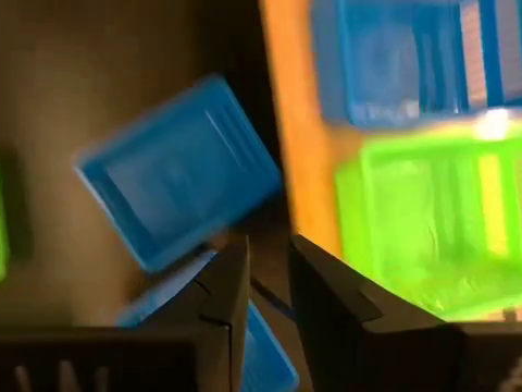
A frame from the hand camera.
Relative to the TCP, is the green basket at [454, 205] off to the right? Yes.
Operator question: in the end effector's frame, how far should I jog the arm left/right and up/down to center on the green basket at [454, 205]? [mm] right: 154 and down: 46
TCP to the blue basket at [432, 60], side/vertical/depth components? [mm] right: 131, up: 59 and forward: 186
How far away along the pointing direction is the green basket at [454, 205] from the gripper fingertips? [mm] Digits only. 159
